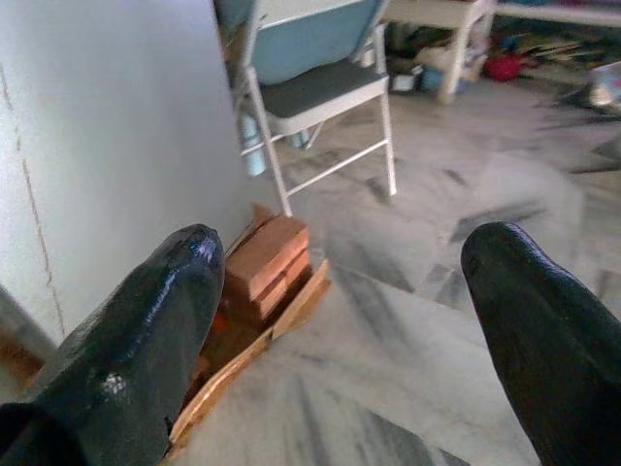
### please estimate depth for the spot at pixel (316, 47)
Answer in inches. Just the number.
37.8

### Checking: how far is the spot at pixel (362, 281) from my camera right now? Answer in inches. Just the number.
41.0

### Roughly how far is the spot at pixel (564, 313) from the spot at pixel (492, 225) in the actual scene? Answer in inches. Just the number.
1.3

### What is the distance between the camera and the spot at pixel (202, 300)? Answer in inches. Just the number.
3.4

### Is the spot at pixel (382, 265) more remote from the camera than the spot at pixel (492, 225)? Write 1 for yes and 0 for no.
1

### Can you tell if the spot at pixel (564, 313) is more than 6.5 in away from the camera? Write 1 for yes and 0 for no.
0

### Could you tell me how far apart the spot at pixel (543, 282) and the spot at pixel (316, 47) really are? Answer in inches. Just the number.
39.3

